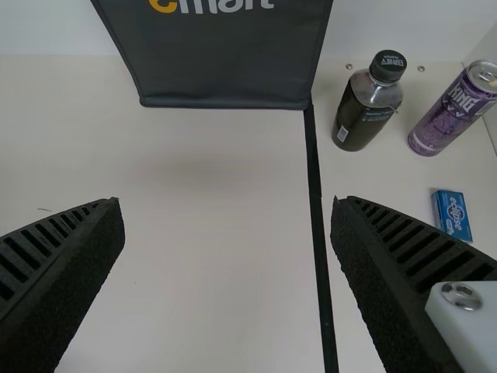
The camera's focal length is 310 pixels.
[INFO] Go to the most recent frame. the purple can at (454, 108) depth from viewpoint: 40.8cm
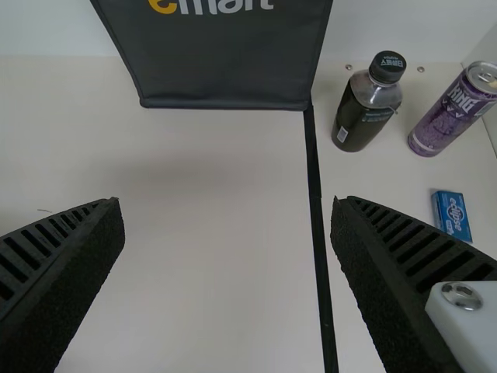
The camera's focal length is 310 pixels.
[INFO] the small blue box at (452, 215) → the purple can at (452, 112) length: 14.7cm
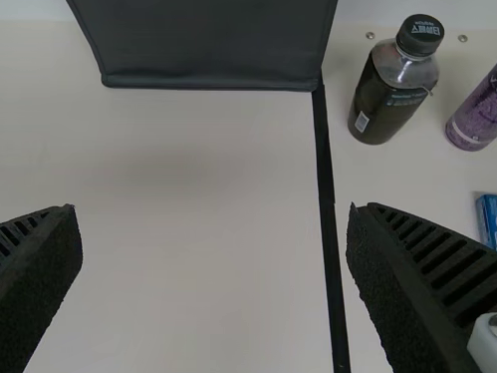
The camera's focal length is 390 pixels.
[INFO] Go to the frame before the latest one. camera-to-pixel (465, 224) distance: 43.8cm
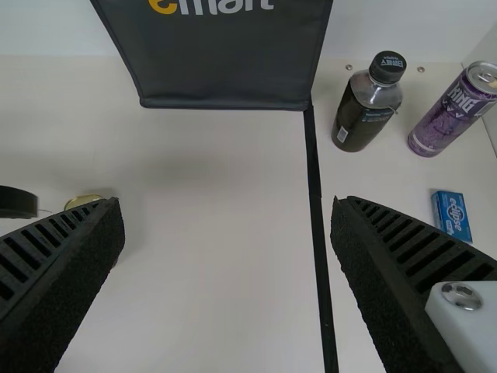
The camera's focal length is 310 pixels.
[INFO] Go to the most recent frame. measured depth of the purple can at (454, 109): 40.9cm
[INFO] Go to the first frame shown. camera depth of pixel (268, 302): 40.8cm
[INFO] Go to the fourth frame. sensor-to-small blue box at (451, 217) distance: 44.2cm
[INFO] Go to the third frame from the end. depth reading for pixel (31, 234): 8.4cm
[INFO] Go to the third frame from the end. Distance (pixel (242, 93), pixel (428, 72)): 37.7cm
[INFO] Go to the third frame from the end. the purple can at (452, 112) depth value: 41.5cm
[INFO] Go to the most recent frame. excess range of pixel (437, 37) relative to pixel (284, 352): 17.3cm
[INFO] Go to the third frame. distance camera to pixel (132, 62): 50.4cm
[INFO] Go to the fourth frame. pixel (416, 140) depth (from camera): 49.4cm
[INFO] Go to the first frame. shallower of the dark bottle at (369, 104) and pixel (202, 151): the dark bottle at (369, 104)
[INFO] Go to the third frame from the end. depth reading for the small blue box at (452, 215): 44.3cm
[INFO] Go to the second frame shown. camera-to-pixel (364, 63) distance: 59.8cm
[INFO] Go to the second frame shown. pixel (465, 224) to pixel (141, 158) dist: 50.4cm
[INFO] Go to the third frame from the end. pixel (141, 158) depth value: 49.8cm
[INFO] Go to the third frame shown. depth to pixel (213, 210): 46.6cm
